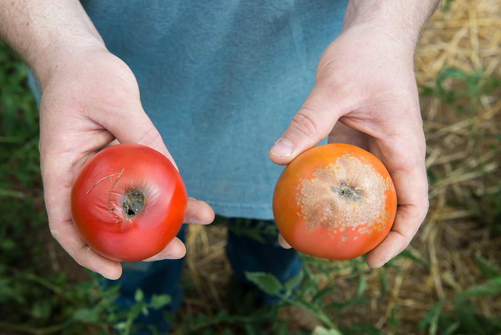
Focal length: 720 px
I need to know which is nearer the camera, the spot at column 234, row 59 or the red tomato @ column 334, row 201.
the red tomato @ column 334, row 201
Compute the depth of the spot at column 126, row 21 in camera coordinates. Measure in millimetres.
561 millimetres
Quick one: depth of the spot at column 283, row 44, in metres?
0.573 metres
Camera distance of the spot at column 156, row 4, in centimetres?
54.7 centimetres
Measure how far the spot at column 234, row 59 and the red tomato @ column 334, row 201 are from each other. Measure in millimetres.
167 millimetres
